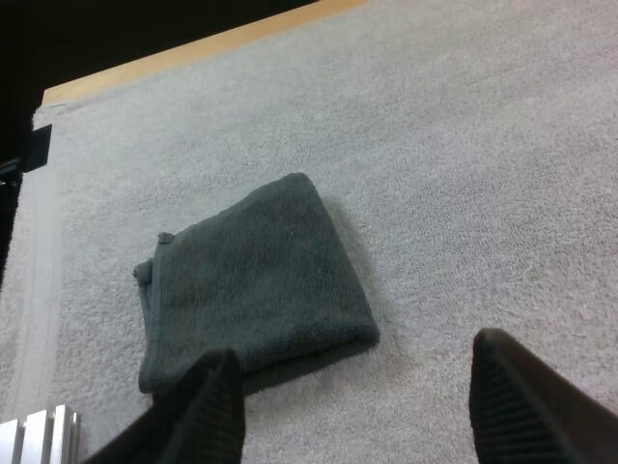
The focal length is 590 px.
**Checking: how far is the folded towel near (253, 282) from point (379, 210), in centimetres? A rough figure will do.**
roughly 12 centimetres

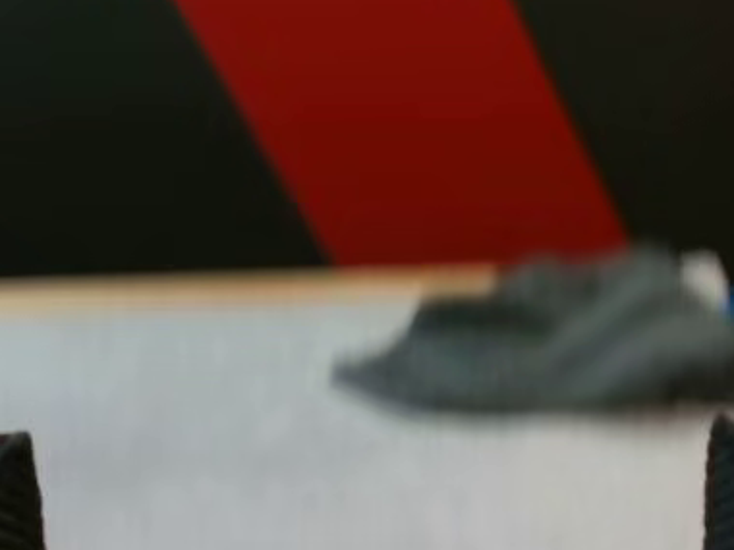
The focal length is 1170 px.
**Checking: how far is the crumpled towel near (568, 342) from point (116, 259), in centimetres? A rough figure will do.**
roughly 51 centimetres

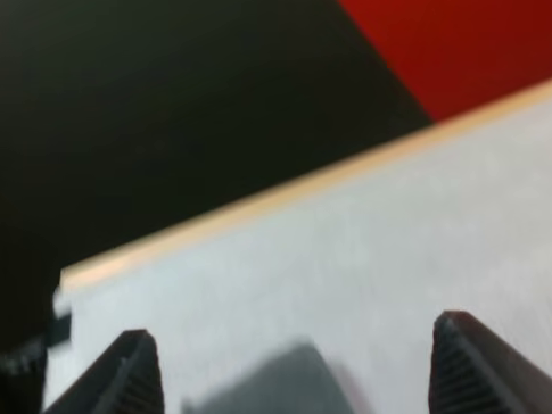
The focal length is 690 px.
**Checking: how far is point (11, 209) from point (90, 48), in centimetres? A rough figure will do.**
roughly 35 centimetres

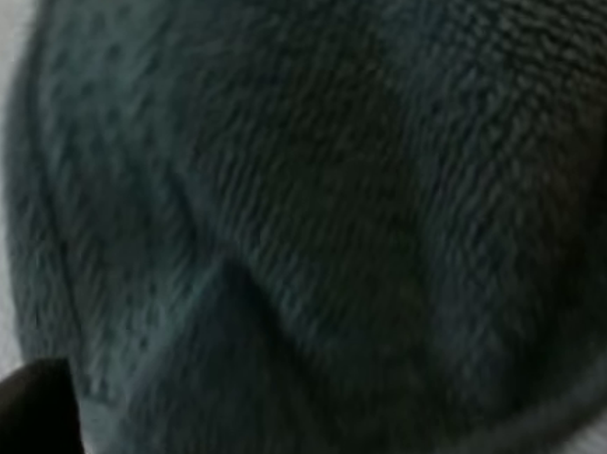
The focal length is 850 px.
**Checking: how far is point (200, 150) from the towel near (361, 161), in centimetres? A rough figure will do.**
roughly 3 centimetres

